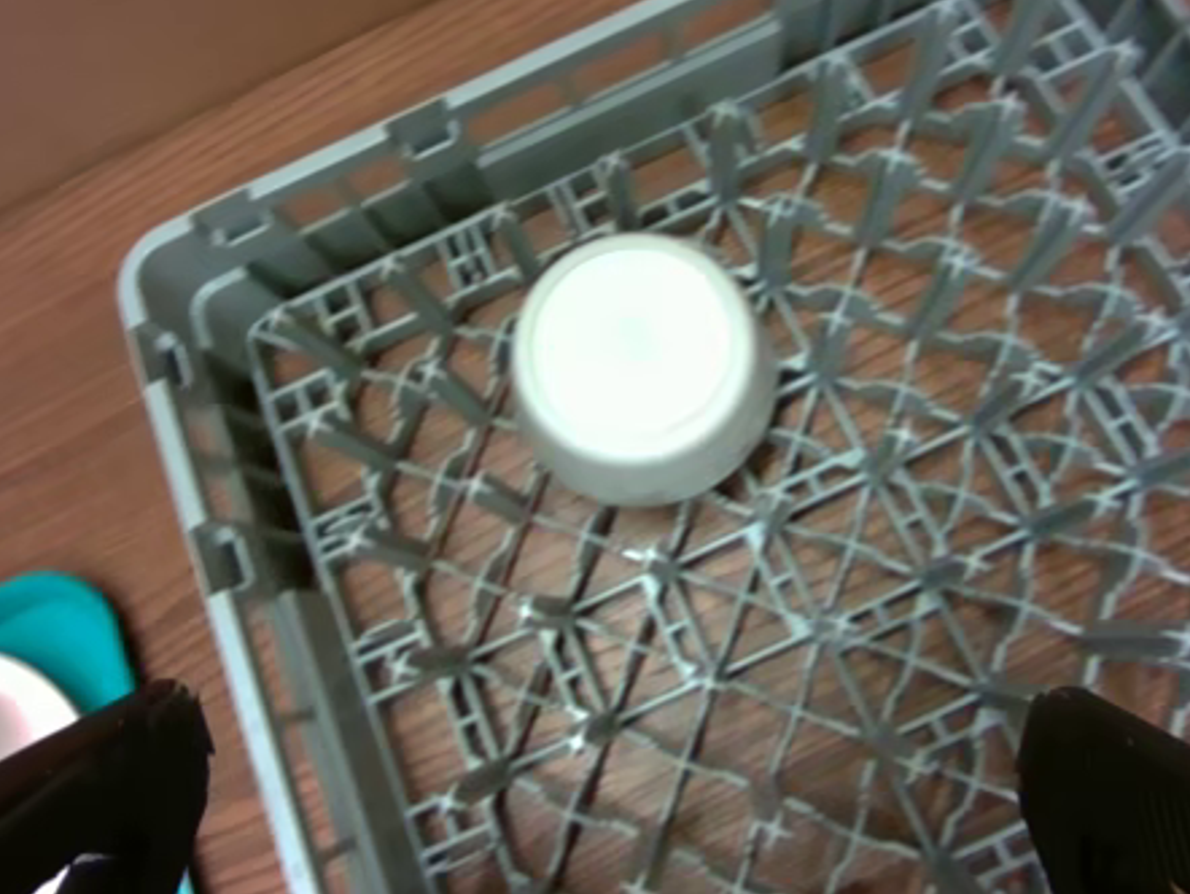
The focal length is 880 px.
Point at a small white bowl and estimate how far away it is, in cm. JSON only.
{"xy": [639, 351], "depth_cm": 34.6}
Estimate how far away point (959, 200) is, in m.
0.427
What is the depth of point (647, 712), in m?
0.395
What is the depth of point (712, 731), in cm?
39.1
